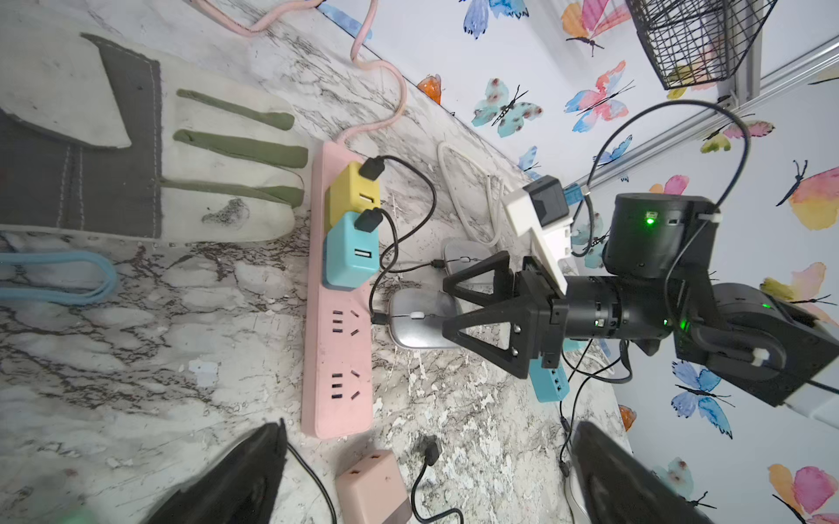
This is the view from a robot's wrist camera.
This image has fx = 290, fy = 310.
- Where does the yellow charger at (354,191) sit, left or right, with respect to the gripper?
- From what I can see, left.
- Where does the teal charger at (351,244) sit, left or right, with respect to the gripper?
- From what I can see, left.
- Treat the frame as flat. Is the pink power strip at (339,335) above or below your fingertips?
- In the frame, the pink power strip at (339,335) is above the fingertips.
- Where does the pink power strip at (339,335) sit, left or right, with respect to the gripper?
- From what I can see, left.
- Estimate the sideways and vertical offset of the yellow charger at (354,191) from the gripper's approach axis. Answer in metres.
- In gripper coordinates, pointing the fingers straight at the yellow charger at (354,191) calls for a shift of 0.049 metres to the left and 0.038 metres up.
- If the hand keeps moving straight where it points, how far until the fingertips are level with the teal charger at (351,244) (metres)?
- Estimated 0.116 metres.
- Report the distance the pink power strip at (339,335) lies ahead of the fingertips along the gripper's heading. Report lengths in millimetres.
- Roughly 108 millimetres ahead of the tips.
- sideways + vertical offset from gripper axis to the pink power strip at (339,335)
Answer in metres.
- Go 0.061 metres to the left and 0.050 metres down.
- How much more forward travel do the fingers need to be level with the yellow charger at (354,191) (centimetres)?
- Roughly 14.6 centimetres.
